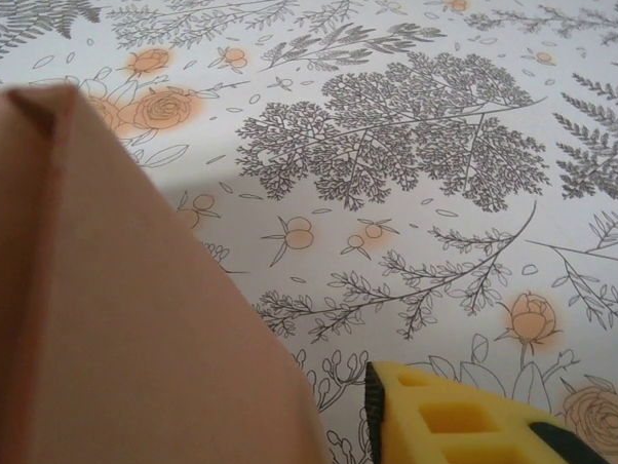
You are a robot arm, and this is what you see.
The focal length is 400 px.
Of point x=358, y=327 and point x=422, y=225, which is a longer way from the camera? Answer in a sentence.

Comparing how far point x=358, y=327 and point x=422, y=225 are from the camera, the farther is point x=422, y=225.

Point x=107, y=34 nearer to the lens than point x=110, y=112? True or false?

False.

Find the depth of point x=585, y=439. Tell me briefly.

By my estimate, point x=585, y=439 is 4.9 inches from the camera.

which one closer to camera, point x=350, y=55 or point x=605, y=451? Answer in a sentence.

In the depth comparison of point x=350, y=55 and point x=605, y=451, the closer one is point x=605, y=451.

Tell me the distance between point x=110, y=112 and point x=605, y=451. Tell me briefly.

Between point x=110, y=112 and point x=605, y=451, the distance is 9.5 inches.

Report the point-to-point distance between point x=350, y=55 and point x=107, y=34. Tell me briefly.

Going straight from point x=350, y=55 to point x=107, y=34 covers 5.5 inches.

